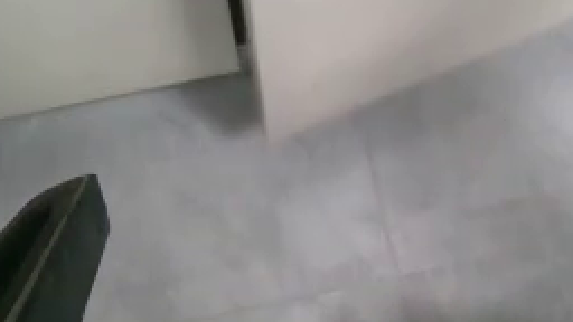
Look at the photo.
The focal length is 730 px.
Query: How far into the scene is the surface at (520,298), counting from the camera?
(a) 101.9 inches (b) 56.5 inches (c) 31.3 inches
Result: (c)
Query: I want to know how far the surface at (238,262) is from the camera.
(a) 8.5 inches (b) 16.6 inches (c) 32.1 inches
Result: (c)
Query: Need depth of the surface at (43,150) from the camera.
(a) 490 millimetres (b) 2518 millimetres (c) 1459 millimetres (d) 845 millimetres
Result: (d)
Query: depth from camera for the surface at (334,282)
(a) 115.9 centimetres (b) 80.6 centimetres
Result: (b)
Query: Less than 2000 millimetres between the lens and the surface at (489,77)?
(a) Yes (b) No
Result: (a)
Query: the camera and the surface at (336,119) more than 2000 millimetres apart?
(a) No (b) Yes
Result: (a)
